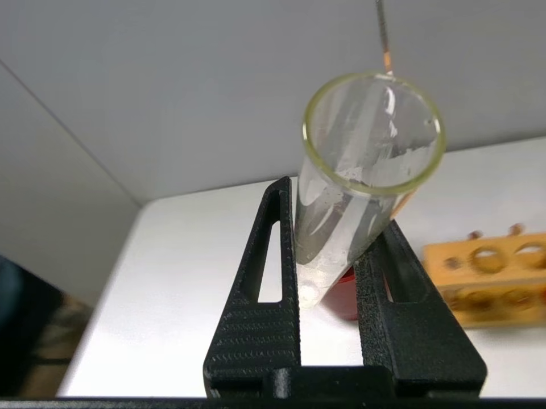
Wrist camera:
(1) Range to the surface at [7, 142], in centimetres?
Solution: 53.5 cm
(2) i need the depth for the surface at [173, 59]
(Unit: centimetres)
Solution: 39.9 cm
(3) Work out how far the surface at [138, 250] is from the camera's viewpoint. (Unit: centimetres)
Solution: 52.7 cm
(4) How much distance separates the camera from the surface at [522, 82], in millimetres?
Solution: 362 mm
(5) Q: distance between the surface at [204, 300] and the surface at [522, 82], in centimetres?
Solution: 41.6 cm
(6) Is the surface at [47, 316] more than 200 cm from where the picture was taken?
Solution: no
